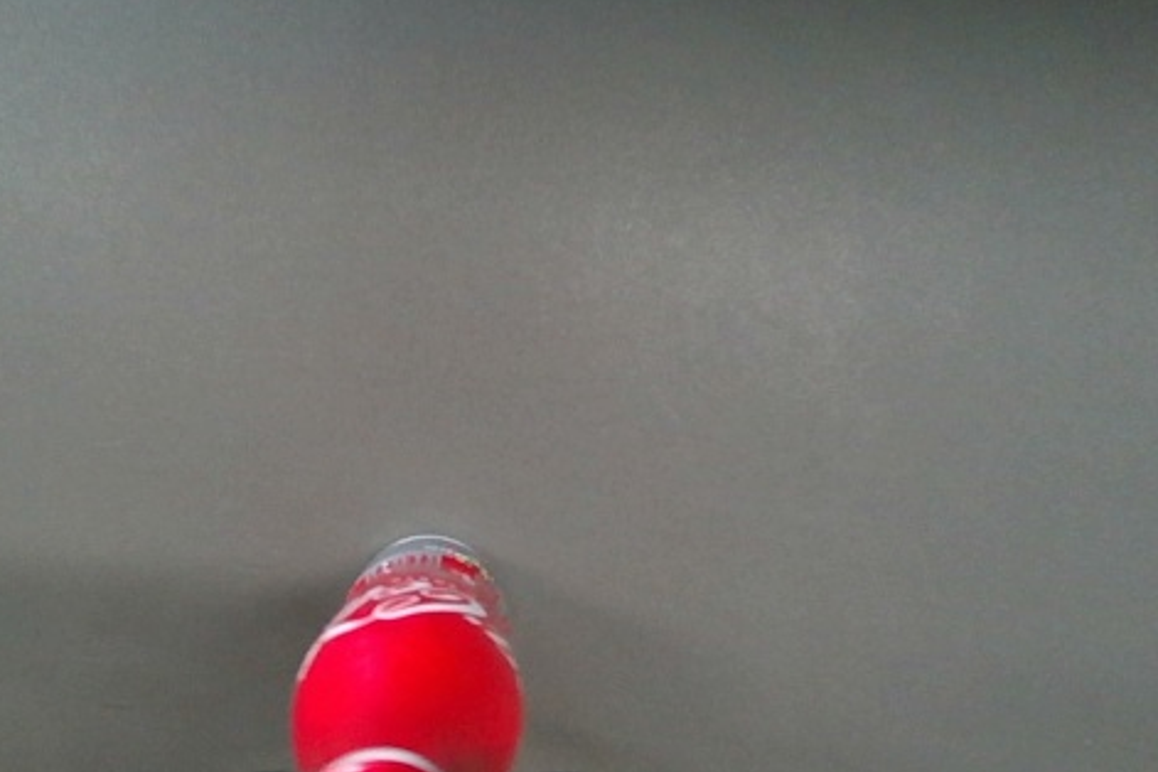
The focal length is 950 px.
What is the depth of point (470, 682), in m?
0.17
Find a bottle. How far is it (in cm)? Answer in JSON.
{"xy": [409, 711], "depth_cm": 15.4}
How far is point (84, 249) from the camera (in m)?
0.30
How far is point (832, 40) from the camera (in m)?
0.30
